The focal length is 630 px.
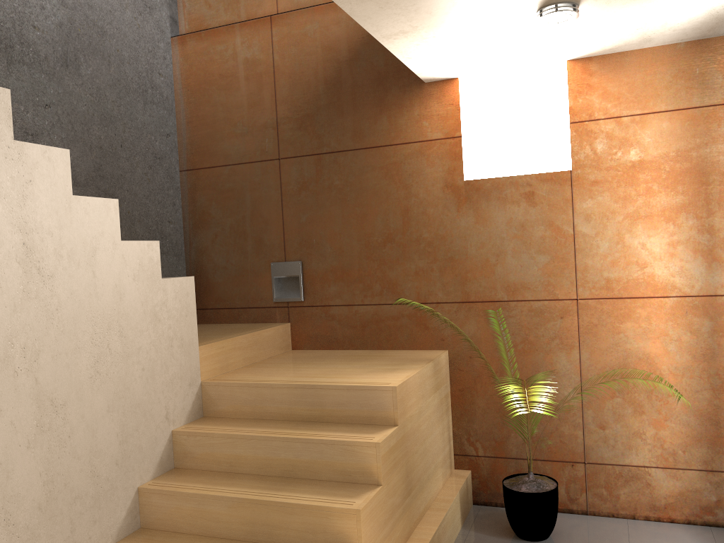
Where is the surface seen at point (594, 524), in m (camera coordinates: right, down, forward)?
(1.26, 1.37, 3.38)

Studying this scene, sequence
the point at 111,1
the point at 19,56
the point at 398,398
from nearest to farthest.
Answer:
the point at 398,398 < the point at 19,56 < the point at 111,1

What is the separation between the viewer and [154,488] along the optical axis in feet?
8.93

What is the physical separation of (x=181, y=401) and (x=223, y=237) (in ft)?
4.95

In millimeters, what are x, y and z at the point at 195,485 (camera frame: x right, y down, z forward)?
(-724, 930, 2727)

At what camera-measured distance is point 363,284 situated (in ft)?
12.9

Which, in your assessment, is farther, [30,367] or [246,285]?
[246,285]

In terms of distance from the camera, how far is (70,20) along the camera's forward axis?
354cm

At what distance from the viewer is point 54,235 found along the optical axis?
7.83 feet

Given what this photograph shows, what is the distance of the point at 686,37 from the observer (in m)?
3.16

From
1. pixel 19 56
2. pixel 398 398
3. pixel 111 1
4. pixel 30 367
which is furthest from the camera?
pixel 111 1

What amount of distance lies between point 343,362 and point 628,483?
170 centimetres

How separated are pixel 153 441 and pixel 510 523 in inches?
73.4

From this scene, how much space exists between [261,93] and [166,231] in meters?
1.12

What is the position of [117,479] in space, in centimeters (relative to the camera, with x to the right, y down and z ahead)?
(-103, 87, 263)

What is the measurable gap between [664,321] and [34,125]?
3.47 meters

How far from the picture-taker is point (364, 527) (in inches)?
94.2

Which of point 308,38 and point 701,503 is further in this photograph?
point 308,38

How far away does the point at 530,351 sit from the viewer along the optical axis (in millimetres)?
3579

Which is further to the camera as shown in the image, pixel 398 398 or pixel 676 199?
pixel 676 199

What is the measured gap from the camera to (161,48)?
427 cm

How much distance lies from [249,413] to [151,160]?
6.37ft

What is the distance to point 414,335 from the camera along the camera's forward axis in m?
3.82
